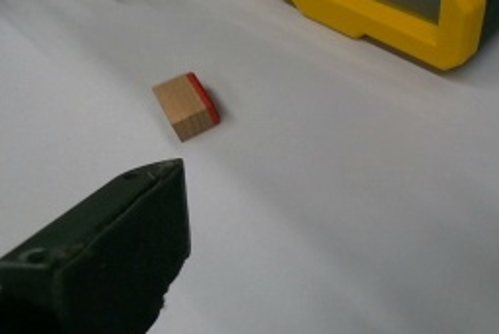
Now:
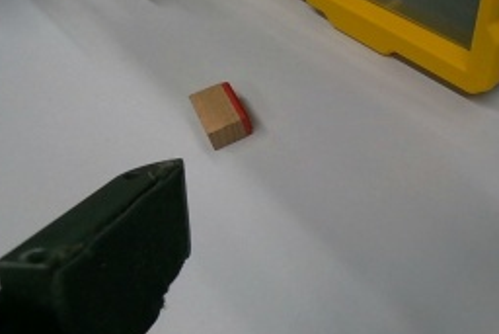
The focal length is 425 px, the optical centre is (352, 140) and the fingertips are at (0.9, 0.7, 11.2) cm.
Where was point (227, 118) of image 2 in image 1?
[191, 107]
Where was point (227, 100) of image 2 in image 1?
[193, 90]
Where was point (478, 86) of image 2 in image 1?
[450, 62]
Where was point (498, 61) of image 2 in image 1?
[467, 32]
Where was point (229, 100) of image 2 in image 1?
[194, 90]
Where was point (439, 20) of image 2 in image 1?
out of view
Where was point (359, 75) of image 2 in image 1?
[330, 59]
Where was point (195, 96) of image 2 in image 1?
[159, 88]
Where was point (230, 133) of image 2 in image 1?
[197, 124]
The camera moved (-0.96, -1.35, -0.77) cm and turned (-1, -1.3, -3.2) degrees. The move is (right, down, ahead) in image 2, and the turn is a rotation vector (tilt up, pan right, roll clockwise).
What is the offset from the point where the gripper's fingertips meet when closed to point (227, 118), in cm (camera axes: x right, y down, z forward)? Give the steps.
Same point in image 1: (191, 107)
Lens distortion: small
With the camera's turn undone = (191, 107) rotated by (1, 1.3, 3.2) degrees = (204, 91)
Shift in y = 91 - 118 = -27 px
Pixels from centre = 91 - 140 = -49 px
Depth = (focal length * move down - pixels from centre * move ahead) / shift = (425 * (-1.35) - (-49) * (-0.77)) / (-27) = (-573.75 - 37.73) / (-27) = -611.48 / (-27) = 22.6 cm
Right of the camera = (x - centre x) * depth / focal length = (227 - 352) * 22.6 / 425 = -6.6 cm
Down from the camera = (y - centre y) * depth / focal length = (118 - 140) * 22.6 / 425 = -1.2 cm
From the fingertips = (right, down, depth) - fingertips = (-6.6, -1.2, 22.6) - (0.9, 0.7, 11.2) = (-7.5, -1.9, 11.4) cm
Would closing now pinch that exact spot? no
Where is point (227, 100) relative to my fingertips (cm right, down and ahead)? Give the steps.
Same point in image 1: (193, 90)
Lens distortion: small
With the camera's turn undone = (193, 90) rotated by (1, 1.3, 3.2) degrees = (207, 74)
Shift in y = 74 - 100 = -26 px
Pixels from centre = 74 - 140 = -66 px
Depth = (focal length * move down - pixels from centre * move ahead) / shift = (425 * (-1.35) - (-66) * (-0.77)) / (-26) = (-573.75 - 50.82) / (-26) = -624.57 / (-26) = 24.0 cm
Right of the camera = (x - centre x) * depth / focal length = (227 - 352) * 24.0 / 425 = -7.1 cm
Down from the camera = (y - centre y) * depth / focal length = (100 - 140) * 24.0 / 425 = -2.3 cm
From the fingertips = (right, down, depth) - fingertips = (-7.1, -2.3, 24.0) - (0.9, 0.7, 11.2) = (-8.0, -3.0, 12.8) cm
Would closing now pinch that exact spot? no
